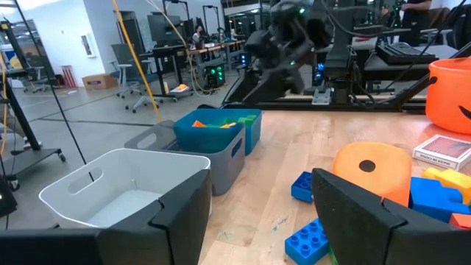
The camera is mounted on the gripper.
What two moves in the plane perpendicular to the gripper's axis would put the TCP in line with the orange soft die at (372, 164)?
Right by 14.3 cm and down by 6.9 cm
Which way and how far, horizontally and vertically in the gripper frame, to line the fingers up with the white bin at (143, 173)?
Left by 17.2 cm and down by 14.4 cm
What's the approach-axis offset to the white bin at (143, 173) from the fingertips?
26.1 cm
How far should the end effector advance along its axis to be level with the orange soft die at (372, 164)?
14.7 cm
